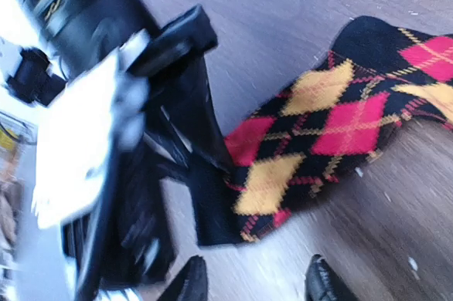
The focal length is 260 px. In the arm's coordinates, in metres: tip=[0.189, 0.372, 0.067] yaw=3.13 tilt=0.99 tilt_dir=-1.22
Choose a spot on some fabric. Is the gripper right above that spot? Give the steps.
Fabric: at (383, 76)
Going straight down, the gripper lands at: (255, 268)
Error right in the image ~ 0.068 m
Error up in the image ~ 0.099 m
Image right, in the arm's axes = (cos(yaw), sin(yaw)) = (cos(3.13), sin(3.13)) = (-1.000, 0.012)
Image up, in the arm's axes = (-sin(yaw), cos(yaw)) = (-0.012, -1.000)
Move = error right * image right + error up * image up = 0.068 * (-1.000, 0.012) + 0.099 * (-0.012, -1.000) = (-0.069, -0.098) m
Target = tip + move = (0.189, 0.372) + (-0.069, -0.098) = (0.120, 0.274) m
Distance to move = sqrt((-0.069)**2 + (-0.098)**2) = 0.120 m
Lined up (within 0.02 m)? 0.120 >= 0.02, so no
